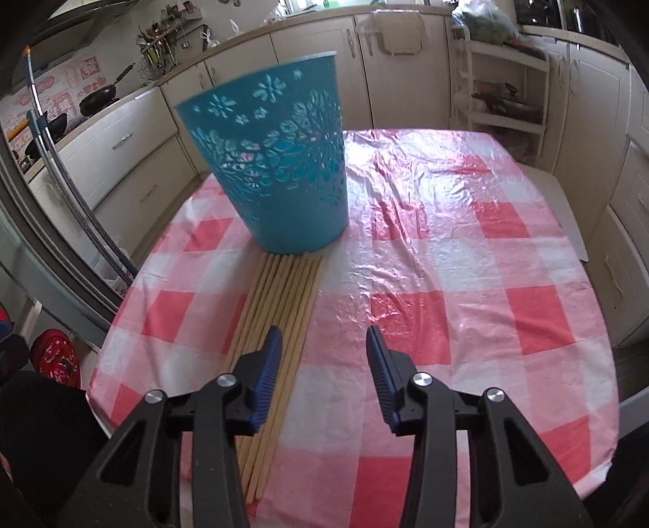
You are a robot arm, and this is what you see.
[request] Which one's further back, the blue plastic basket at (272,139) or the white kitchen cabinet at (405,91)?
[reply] The white kitchen cabinet is further away.
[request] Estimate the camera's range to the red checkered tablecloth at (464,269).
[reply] 18.0 cm, roughly.
